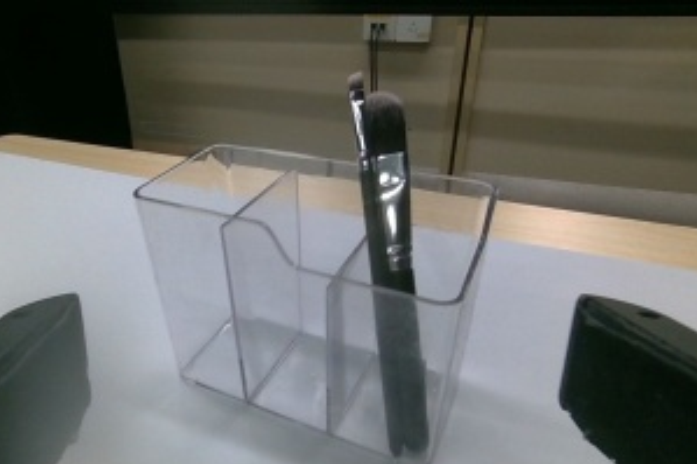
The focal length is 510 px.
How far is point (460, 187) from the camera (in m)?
0.190
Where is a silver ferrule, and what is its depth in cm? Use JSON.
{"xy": [390, 171], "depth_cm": 19.4}
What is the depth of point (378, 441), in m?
0.205
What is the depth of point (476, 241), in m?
0.191
